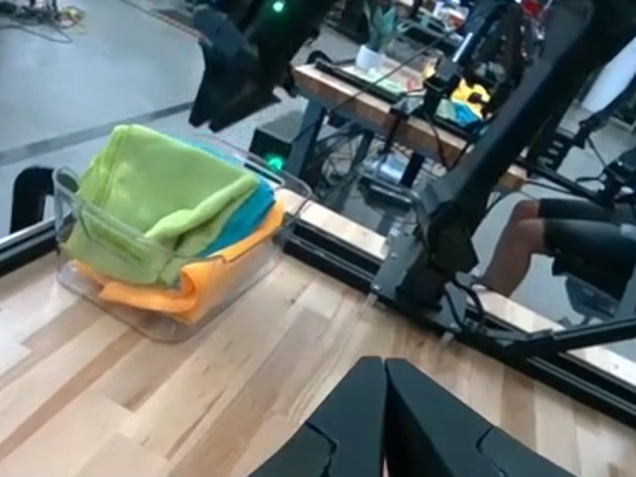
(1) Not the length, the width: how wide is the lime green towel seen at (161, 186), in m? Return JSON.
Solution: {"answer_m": 0.130}
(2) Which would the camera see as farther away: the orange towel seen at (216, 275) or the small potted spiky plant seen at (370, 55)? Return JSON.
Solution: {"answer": "small potted spiky plant"}
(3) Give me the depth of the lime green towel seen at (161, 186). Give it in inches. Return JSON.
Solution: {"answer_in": 21.2}
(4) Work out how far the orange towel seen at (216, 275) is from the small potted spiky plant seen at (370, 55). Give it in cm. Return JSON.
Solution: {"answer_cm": 177.5}
